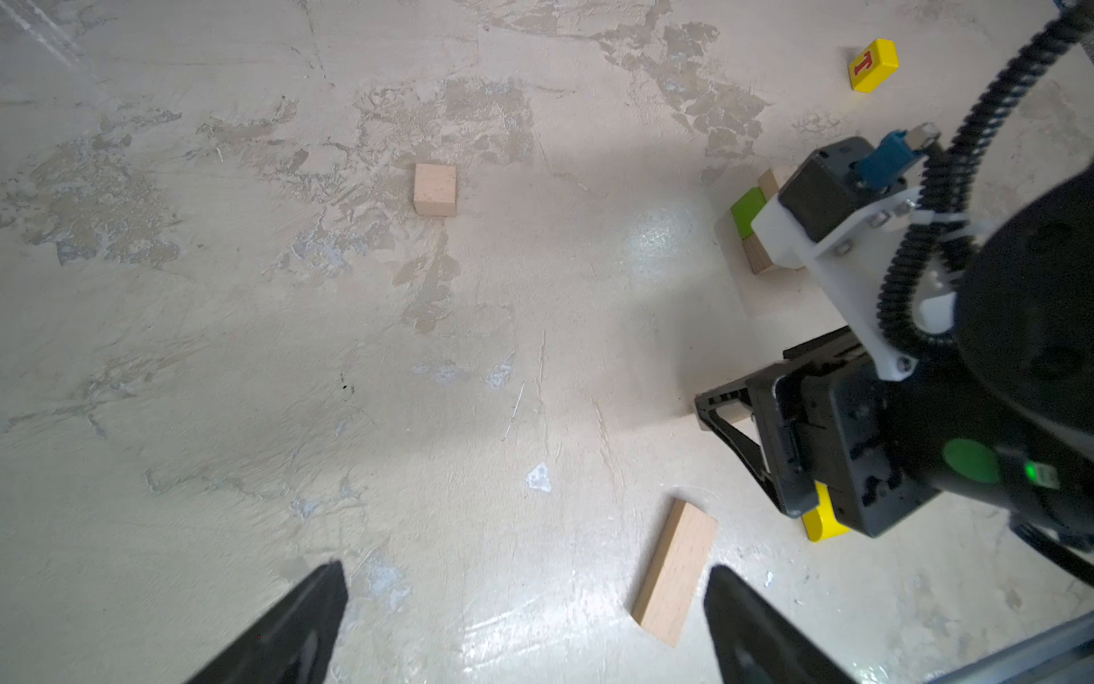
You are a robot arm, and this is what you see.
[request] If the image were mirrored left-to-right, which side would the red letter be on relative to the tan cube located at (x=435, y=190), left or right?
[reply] Left.
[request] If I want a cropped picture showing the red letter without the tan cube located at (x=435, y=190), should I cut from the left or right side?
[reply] Left.
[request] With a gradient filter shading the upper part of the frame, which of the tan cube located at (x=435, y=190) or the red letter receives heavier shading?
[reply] The red letter.
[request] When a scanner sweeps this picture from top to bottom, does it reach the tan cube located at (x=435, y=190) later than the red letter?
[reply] Yes.
